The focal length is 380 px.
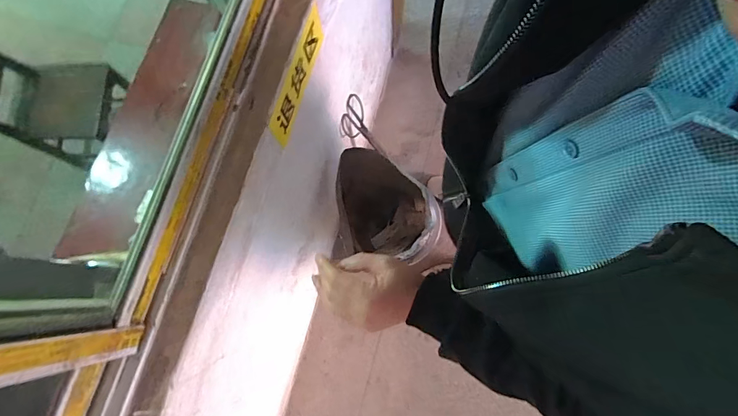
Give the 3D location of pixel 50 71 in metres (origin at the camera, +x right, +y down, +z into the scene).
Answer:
(-1.055, -0.452, 1.261)

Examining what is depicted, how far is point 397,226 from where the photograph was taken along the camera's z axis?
116.9cm

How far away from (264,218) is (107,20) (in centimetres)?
162.8

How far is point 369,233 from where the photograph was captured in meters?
1.239

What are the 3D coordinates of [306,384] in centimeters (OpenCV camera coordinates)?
(-21.2, 59.5, 128.2)

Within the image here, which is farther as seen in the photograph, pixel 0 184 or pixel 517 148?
pixel 0 184

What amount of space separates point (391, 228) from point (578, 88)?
947mm

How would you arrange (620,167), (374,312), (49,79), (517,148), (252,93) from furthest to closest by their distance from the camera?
(49,79) > (252,93) > (374,312) > (517,148) > (620,167)

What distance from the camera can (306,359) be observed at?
1.303 metres

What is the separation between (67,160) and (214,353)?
1334mm

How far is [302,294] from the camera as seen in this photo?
1.290m

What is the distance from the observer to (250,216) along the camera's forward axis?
2.024 feet

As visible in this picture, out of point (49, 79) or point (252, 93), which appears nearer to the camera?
point (252, 93)

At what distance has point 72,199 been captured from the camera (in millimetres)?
1554

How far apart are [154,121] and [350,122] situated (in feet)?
1.656

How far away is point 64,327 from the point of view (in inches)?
15.39

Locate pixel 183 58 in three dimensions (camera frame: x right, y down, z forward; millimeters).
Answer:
(-463, -373, 950)

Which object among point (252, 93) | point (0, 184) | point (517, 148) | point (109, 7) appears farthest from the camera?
point (109, 7)

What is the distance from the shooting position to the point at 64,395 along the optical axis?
455 millimetres

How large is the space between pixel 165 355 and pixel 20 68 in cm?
125.0

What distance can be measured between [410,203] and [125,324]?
880mm

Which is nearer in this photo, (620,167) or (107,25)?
(620,167)

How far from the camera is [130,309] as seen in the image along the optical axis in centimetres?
46.6
